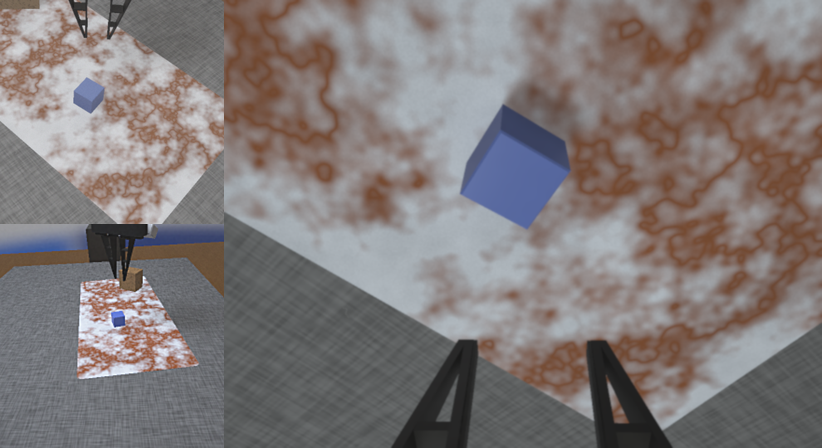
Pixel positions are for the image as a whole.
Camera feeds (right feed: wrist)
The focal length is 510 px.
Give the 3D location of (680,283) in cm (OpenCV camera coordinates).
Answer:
(8.0, 3.0, 25.8)

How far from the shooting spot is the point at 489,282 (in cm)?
25.7

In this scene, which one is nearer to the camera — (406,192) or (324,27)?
(324,27)

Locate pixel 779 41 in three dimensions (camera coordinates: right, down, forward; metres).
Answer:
(0.099, -0.070, 0.198)

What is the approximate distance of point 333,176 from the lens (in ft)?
0.742

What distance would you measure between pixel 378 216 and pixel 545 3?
0.118m

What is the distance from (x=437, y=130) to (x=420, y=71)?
25mm

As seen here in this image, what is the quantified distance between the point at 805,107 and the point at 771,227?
58 mm

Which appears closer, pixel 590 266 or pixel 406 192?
pixel 406 192

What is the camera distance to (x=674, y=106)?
0.691 feet

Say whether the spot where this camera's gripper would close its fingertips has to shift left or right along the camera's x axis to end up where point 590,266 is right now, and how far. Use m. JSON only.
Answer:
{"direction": "right", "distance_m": 0.031}

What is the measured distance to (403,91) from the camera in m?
0.207

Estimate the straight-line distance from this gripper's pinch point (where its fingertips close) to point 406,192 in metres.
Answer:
0.138

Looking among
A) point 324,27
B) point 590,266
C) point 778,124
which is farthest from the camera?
point 590,266

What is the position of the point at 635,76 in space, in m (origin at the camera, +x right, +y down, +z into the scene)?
(0.045, -0.059, 0.204)

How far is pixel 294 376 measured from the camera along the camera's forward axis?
292mm

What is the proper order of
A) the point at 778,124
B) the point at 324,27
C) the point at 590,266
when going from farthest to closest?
the point at 590,266, the point at 778,124, the point at 324,27

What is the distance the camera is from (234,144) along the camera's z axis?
21.8cm

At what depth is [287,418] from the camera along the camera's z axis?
0.310m

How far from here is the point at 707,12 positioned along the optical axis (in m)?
0.192

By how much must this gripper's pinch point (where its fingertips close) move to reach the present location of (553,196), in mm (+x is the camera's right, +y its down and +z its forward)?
(12, -39, 121)

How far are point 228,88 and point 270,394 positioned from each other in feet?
0.599

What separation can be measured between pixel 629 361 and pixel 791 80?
0.538 ft

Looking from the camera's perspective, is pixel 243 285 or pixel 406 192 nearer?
pixel 406 192

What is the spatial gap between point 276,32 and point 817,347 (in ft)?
0.997

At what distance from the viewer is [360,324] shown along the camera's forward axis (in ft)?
0.891
